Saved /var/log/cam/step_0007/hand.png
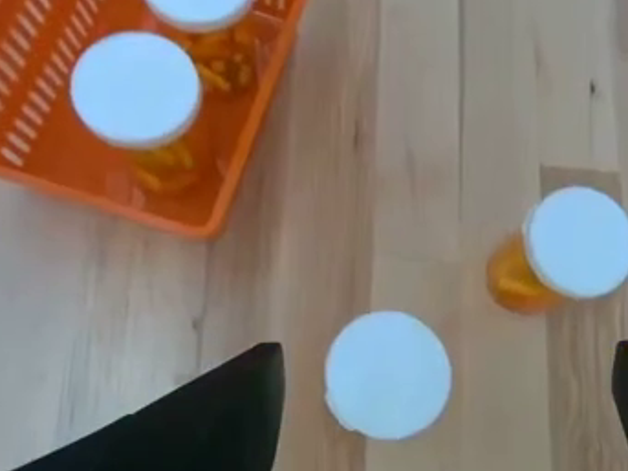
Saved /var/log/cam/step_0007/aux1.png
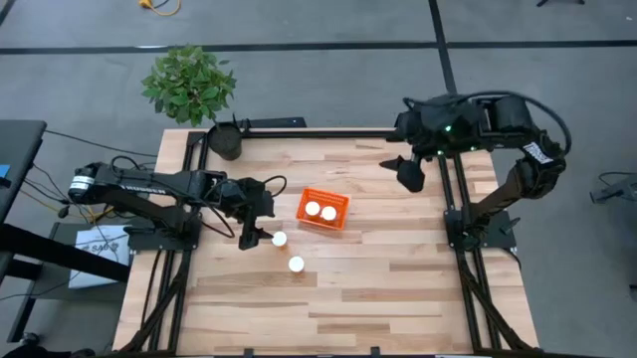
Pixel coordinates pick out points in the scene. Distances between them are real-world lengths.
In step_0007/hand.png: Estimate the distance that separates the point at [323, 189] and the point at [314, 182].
0.006 m
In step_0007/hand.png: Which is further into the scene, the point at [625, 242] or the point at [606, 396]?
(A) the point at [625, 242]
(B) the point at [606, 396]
(B) the point at [606, 396]
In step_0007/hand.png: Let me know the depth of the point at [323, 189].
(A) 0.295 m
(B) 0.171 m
(A) 0.295 m
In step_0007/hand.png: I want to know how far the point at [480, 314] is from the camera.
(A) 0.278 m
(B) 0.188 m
(A) 0.278 m
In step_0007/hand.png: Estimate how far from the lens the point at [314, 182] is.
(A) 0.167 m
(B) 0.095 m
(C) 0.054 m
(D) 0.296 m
(D) 0.296 m
